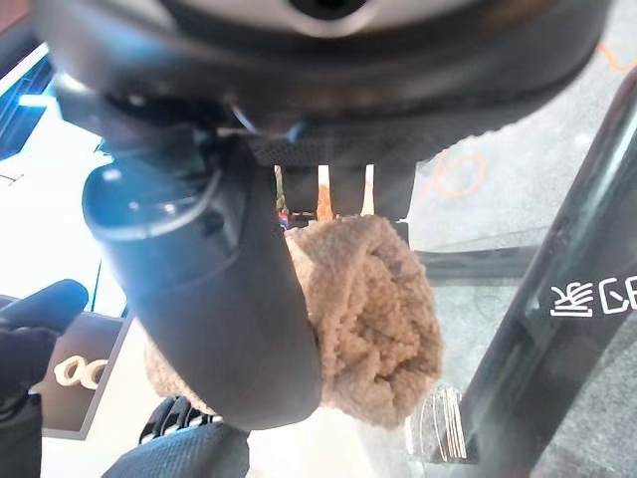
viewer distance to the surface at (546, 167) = 63 centimetres
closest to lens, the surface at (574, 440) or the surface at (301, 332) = the surface at (301, 332)
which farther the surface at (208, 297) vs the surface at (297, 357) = the surface at (297, 357)
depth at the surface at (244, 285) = 7 centimetres
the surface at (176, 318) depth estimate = 7 centimetres
